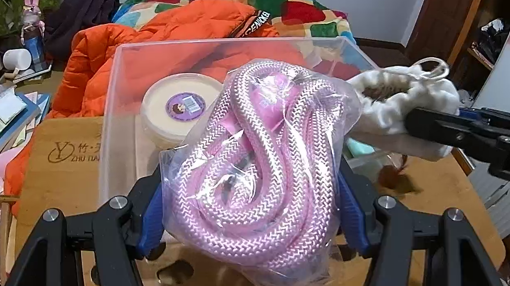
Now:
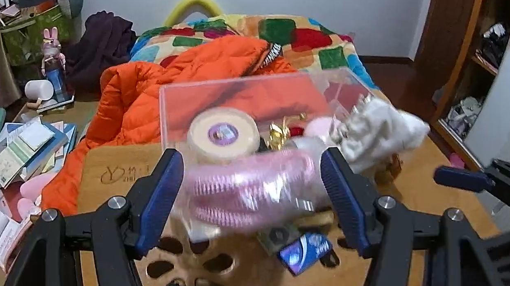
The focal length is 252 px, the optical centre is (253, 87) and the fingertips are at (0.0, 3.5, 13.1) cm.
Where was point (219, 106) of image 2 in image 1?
[189, 73]
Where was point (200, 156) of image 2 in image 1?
[152, 132]
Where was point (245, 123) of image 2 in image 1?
[217, 94]
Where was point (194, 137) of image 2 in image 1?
[148, 108]
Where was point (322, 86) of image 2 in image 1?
[313, 61]
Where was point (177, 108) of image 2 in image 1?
[139, 73]
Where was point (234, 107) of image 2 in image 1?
[207, 75]
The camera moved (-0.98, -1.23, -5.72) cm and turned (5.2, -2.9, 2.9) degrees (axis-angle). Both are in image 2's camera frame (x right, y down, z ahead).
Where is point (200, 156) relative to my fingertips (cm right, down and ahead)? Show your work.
In image 1: (152, 132)
Lens distortion: too large to triangulate
Depth by eye ≈ 21.3 cm
Right of the camera ≈ -4.7 cm
Down from the camera ≈ 6.1 cm
From the fingertips = (right, down, depth) - fingertips = (-4.7, 6.1, 21.3) - (0.0, 3.5, 13.1) = (-4.7, 2.6, 8.2) cm
Would closing now pinch that exact spot? no
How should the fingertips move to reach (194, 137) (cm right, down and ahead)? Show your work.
In image 1: (148, 108)
Lens distortion: too large to triangulate
Depth by eye ≈ 22.4 cm
Right of the camera ≈ -5.5 cm
Down from the camera ≈ 4.6 cm
From the fingertips = (right, down, depth) - fingertips = (-5.5, 4.6, 22.4) - (0.0, 3.5, 13.1) = (-5.5, 1.1, 9.3) cm
Would closing now pinch that exact spot? no
